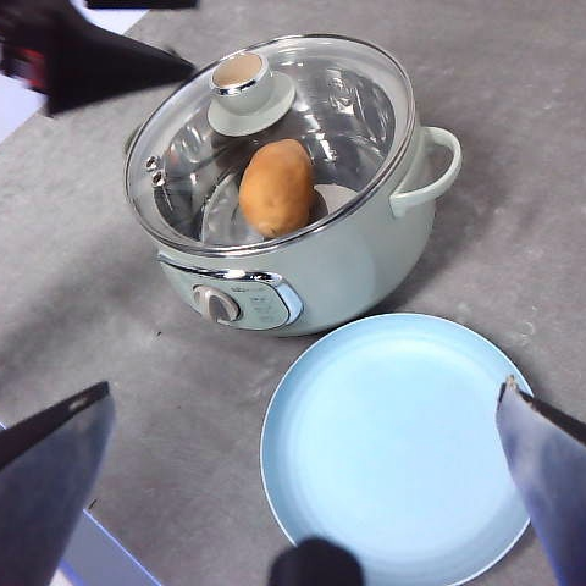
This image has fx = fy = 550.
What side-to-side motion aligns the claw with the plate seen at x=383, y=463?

0.056 m right.

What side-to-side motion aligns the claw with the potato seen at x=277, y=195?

0.024 m left.

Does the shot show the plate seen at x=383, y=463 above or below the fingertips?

Below.

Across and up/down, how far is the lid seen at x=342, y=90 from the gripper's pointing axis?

0.031 m right / 0.061 m up.

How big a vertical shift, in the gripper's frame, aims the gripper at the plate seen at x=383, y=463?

0.189 m down.

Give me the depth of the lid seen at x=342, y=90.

0.477 m.

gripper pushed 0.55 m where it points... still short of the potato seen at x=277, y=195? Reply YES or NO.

NO.

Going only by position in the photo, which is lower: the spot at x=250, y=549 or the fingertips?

The spot at x=250, y=549.

